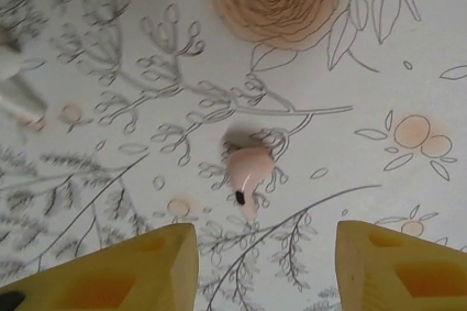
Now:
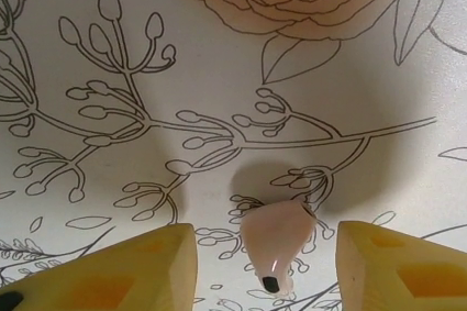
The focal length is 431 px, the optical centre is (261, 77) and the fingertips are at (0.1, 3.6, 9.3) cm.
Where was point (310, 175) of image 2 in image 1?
[274, 134]
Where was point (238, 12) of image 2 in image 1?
[241, 28]
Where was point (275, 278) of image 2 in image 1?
[246, 209]
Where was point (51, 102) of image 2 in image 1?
[127, 66]
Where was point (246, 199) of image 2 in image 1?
[233, 146]
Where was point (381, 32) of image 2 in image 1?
[320, 49]
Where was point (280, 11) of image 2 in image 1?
[264, 30]
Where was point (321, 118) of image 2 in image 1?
[283, 97]
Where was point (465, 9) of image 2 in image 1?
[368, 42]
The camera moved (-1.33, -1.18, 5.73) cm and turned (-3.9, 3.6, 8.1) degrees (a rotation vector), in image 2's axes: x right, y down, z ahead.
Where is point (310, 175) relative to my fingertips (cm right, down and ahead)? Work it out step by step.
Match in image 1: (274, 134)
Lens distortion: small
Corrected for the turn = (274, 134) rotated by (3.9, -3.6, -8.1) degrees = (253, 104)
Shift in y = 104 - 175 = -71 px
Pixels from centre = 104 - 77 = 27 px
Depth = (focal length * move down - pixels from centre * move ahead) / shift = (431 * (-1.18) - 27 * 5.73) / (-71) = (-508.58 - 154.71) / (-71) = -663.29 / (-71) = 9.3 cm
Right of the camera = (x - centre x) * depth / focal length = (310 - 261) * 9.3 / 431 = 1.1 cm
Down from the camera = (y - centre y) * depth / focal length = (175 - 77) * 9.3 / 431 = 2.1 cm
From the fingertips = (right, down, depth) - fingertips = (1.1, 2.1, 9.3) - (0.1, 3.6, 9.3) = (1.0, -1.5, 0.0) cm
If I closed now, would that point be between the fingertips? maybe
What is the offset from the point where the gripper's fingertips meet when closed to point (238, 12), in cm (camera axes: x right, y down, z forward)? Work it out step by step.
Match in image 1: (241, 28)
Lens distortion: small
Corrected for the turn = (241, 28) rotated by (3.9, -3.6, -8.1) degrees = (205, 3)
Shift in x = 205 - 238 = -33 px
Pixels from centre = 205 - 261 = -56 px
Depth = (focal length * move right - pixels from centre * move ahead) / shift = (431 * (-1.33) - (-56) * 5.73) / (-33) = (-573.23 - (-320.88)) / (-33) = -252.35 / (-33) = 7.6 cm
Right of the camera = (x - centre x) * depth / focal length = (238 - 261) * 7.6 / 431 = -0.4 cm
Down from the camera = (y - centre y) * depth / focal length = (12 - 77) * 7.6 / 431 = -1.1 cm
From the fingertips = (right, down, depth) - fingertips = (-0.4, -1.1, 7.6) - (0.1, 3.6, 9.3) = (-0.5, -4.7, -1.7) cm
If I closed now, would that point be between the fingertips? no
